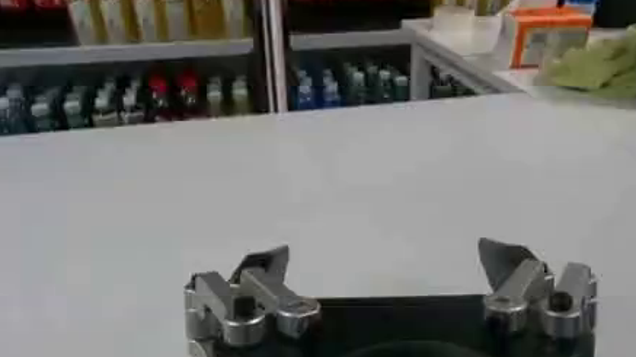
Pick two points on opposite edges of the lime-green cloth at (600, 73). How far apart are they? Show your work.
Real span ≈ 8.8 cm
Edges: (589, 44), (609, 96)
Span in pixels = √((609 - 589)² + (96 - 44)²) = 56 px
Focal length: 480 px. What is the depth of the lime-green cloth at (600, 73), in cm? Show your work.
Depth = focal length · real span / span in pixels = 480 · 8.8 / 56 = 75.4 cm
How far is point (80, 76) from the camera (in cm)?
142.3
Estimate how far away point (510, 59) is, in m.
0.866
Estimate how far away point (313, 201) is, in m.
0.443
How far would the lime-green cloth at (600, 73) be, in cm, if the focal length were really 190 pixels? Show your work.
Depth = focal length · real span / span in pixels = 190 · 8.8 / 56 = 29.9 cm
